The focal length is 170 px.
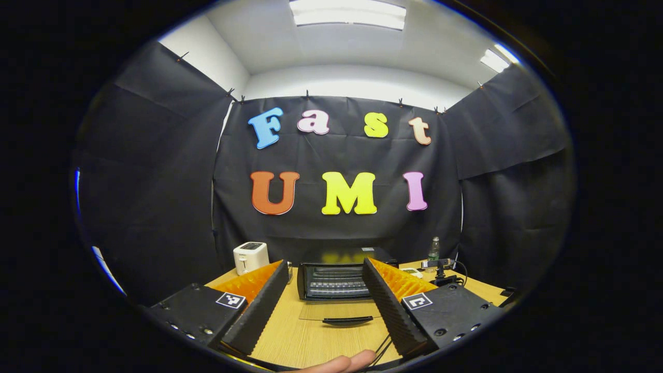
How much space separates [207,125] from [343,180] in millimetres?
1015

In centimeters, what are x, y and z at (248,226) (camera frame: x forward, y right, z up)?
(90.0, -49.0, -25.0)

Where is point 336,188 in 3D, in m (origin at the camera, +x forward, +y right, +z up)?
(0.968, 0.043, 0.014)

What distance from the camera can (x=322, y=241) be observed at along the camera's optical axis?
2.961 feet

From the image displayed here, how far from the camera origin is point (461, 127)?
36.99 inches

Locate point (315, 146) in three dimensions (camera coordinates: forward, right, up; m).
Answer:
(1.016, -0.089, 0.318)

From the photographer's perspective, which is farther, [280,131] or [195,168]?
[280,131]

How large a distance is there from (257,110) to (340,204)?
1.01m

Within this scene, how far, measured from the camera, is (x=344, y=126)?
1.05 metres

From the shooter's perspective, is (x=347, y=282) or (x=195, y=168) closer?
(x=347, y=282)

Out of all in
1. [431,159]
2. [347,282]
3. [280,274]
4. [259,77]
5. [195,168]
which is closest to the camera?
[280,274]

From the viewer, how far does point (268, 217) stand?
3.008 feet

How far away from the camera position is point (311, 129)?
3.445 feet

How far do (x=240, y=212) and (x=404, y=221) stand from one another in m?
1.01

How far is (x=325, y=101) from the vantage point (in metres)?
1.09

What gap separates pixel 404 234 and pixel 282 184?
819 millimetres

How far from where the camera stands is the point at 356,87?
4.053 ft

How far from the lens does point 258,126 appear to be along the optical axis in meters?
1.02

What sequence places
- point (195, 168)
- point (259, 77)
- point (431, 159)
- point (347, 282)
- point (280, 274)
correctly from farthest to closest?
1. point (259, 77)
2. point (431, 159)
3. point (195, 168)
4. point (347, 282)
5. point (280, 274)

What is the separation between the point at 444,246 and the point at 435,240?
1.337ft

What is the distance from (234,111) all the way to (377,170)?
46.78 inches

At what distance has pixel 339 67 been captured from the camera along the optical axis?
1.33 m
